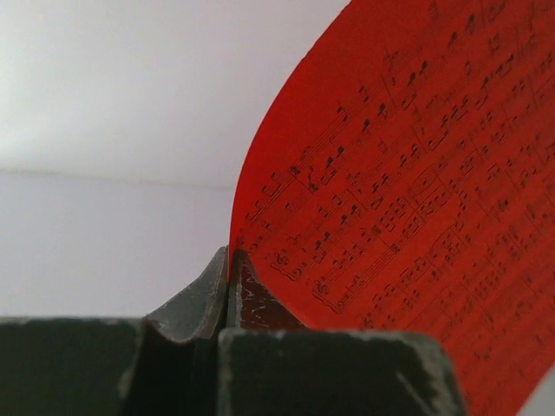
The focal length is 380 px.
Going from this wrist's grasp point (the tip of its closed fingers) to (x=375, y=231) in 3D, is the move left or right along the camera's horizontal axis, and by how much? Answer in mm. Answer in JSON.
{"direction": "right", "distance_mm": 63}

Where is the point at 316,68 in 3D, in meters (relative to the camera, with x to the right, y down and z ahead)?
(0.014, -0.050, 0.136)

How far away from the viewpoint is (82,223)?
21.13 inches

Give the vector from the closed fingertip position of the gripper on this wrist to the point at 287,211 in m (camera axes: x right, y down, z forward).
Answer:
(0.021, -0.017, 0.005)

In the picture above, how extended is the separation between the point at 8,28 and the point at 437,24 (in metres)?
0.472

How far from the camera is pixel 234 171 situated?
23.71 inches

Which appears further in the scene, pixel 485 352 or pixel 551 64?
pixel 485 352

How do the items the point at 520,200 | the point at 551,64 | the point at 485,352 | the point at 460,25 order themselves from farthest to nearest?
the point at 485,352, the point at 520,200, the point at 551,64, the point at 460,25

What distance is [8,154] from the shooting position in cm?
54.7

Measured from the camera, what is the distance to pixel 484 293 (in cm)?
21.7

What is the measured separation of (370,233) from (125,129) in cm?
45.3

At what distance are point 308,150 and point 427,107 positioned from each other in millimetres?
58

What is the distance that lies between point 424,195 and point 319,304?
7.3 centimetres

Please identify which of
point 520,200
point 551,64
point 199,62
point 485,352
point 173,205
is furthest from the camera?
point 173,205

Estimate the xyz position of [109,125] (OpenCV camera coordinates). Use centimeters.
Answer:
(-24.0, -11.8, 51.8)

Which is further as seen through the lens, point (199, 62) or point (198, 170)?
point (198, 170)

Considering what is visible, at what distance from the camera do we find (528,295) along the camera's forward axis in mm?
222

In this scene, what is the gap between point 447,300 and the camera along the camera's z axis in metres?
0.210

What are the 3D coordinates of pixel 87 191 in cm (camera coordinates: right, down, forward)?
(-30.5, -2.7, 57.8)

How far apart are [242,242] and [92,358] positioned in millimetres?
113

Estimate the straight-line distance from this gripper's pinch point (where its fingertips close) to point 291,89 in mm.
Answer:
66

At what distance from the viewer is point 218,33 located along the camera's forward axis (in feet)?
1.408

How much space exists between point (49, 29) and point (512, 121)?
0.466m

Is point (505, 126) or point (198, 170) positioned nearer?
point (505, 126)

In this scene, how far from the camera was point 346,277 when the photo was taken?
0.181 metres

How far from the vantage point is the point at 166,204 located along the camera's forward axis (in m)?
0.583

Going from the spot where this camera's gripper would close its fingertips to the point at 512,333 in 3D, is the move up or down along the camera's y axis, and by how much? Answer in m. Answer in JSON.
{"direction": "down", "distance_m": 0.055}
